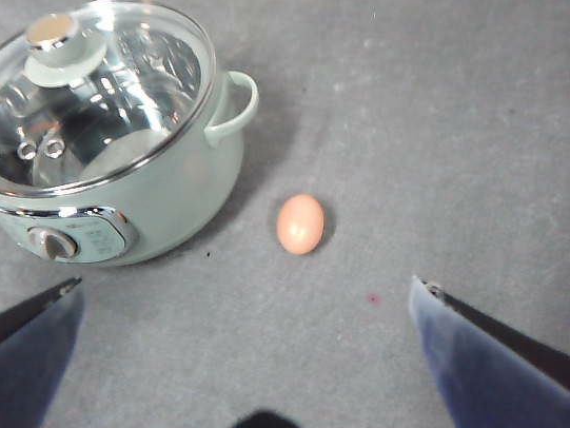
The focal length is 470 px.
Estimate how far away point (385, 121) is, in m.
0.51
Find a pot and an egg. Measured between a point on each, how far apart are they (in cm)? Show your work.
Pot: at (113, 190), depth ≈ 36.0 cm
Egg: at (300, 222), depth ≈ 42.0 cm
Gap across the image ≈ 15.0 cm
Depth gap = 42.0 - 36.0 = 6.0 cm
Total distance = sqrt(gap across the image^2 + depth gap^2) = sqrt(15.0^2 + 6.0^2) = 16.2 cm
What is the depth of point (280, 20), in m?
0.64
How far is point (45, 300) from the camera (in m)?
0.11
